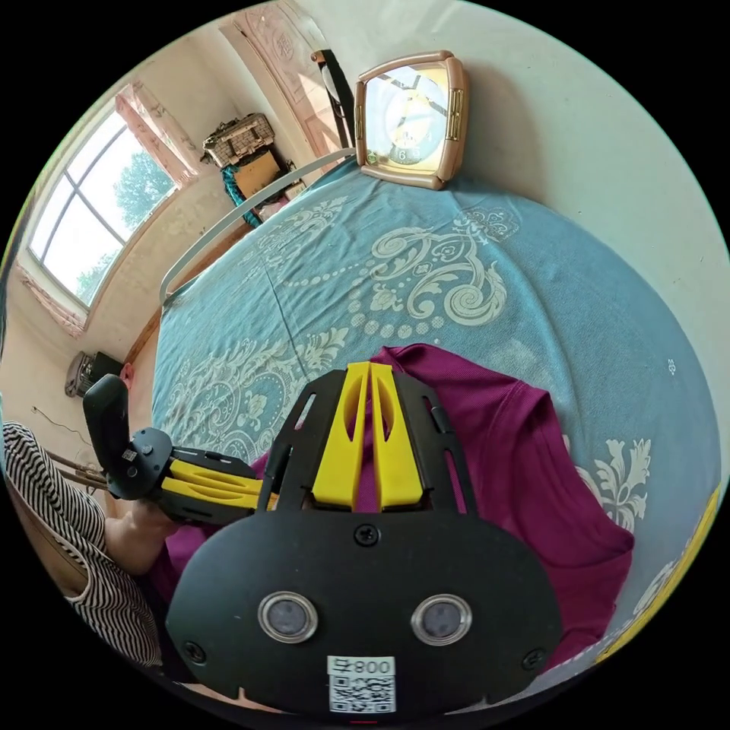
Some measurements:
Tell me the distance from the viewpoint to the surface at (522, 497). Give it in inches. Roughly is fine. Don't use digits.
Five inches
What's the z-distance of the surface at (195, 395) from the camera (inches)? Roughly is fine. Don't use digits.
Twelve inches
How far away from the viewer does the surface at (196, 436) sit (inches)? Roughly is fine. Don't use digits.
Eleven inches
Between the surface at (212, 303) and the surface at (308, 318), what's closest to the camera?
The surface at (308, 318)
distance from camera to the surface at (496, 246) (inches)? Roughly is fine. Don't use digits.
Nine inches
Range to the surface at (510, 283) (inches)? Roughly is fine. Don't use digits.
Eight inches
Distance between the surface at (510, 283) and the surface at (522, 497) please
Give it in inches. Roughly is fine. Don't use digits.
Nine inches
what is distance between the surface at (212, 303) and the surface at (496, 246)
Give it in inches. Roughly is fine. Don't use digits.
Twenty-three inches
